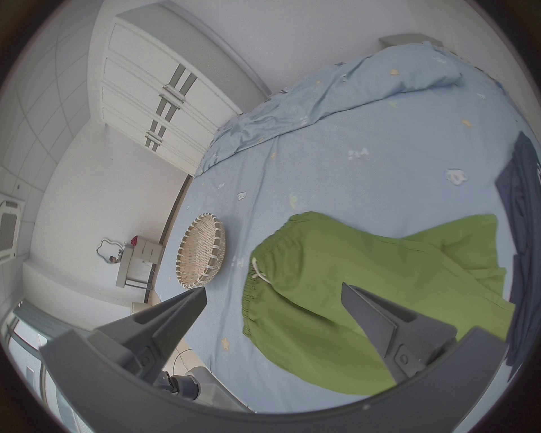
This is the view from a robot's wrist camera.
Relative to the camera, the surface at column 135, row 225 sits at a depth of 216.3 cm.
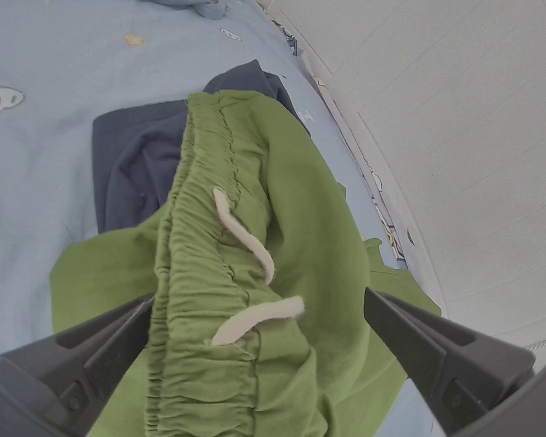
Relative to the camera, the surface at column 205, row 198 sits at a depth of 10.4 cm.
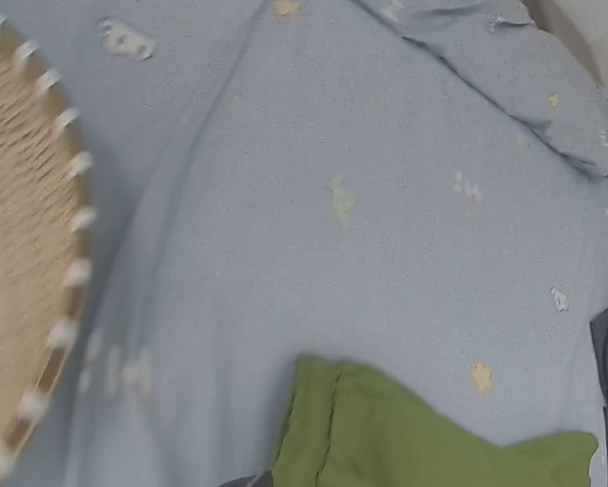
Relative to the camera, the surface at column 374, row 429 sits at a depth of 25.7 cm.
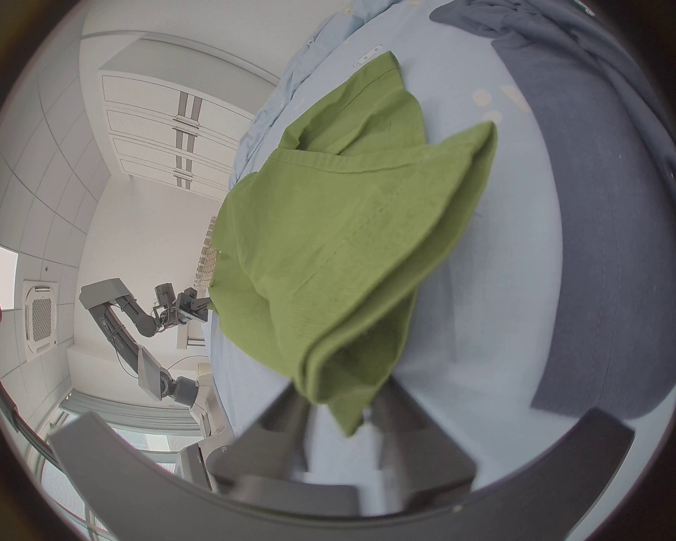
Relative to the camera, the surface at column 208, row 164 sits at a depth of 143.5 cm.
